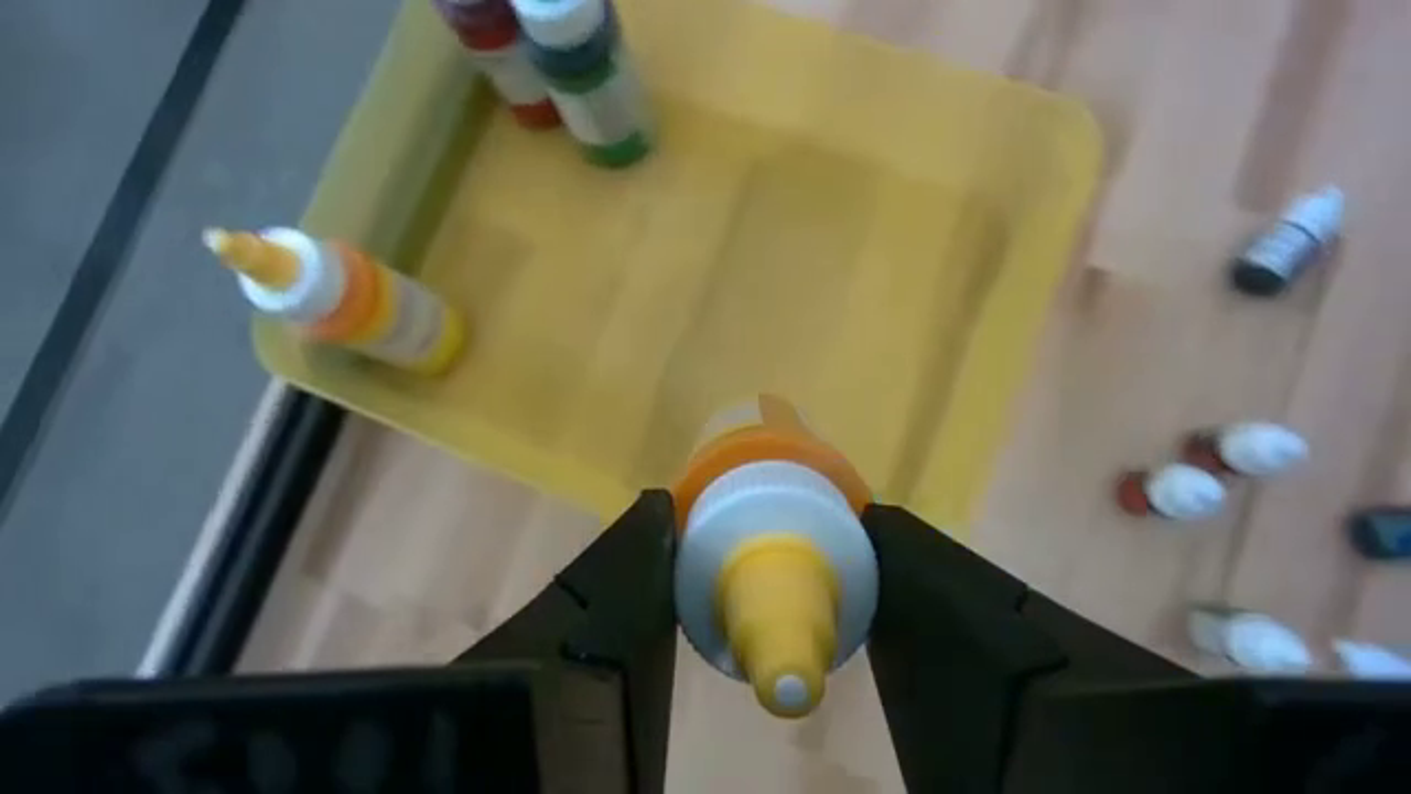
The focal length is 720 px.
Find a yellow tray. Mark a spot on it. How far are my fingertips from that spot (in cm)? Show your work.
Where the fingertips would meet: at (777, 529), depth ~ 11.0 cm
Yellow tray: at (816, 261), depth ~ 30.3 cm
Ahead = object depth - fingertip depth = 30.3 - 11.0 = 19.3 cm
Right of the fingertips ~ 3.4 cm
Down from the fingertips ~ -7.9 cm
Distance = sqrt(ahead**2 + right**2 + down**2) = sqrt(19.3**2 + 3.4**2 + (-7.9)**2) = 21.1 cm
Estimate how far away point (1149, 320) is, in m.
0.284
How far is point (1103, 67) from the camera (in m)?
0.301
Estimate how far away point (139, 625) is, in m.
1.227
